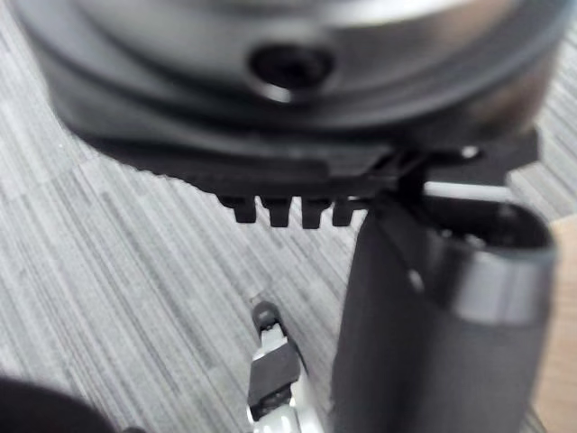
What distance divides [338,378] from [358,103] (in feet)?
0.188

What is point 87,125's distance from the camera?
0.042 meters

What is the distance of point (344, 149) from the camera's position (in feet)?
0.144

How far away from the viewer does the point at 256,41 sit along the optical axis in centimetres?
3.6

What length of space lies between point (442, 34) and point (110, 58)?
46 mm

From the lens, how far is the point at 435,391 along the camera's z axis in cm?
4.3

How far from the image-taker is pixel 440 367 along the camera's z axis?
0.137ft

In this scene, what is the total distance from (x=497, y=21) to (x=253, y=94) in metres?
0.033

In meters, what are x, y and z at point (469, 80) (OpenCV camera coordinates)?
(0.025, -0.023, 0.040)

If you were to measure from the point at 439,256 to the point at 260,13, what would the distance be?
0.125 feet

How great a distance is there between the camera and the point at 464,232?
0.147 ft

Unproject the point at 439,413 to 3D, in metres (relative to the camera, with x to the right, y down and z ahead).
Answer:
(0.023, 0.030, 0.044)

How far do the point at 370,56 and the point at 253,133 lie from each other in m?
0.020

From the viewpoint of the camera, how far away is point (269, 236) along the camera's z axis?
55.2 cm

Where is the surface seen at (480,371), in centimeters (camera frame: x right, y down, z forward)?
(2.7, 2.1, 4.1)

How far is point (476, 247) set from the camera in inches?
1.42

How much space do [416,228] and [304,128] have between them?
2.4 cm

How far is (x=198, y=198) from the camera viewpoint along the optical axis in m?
0.561
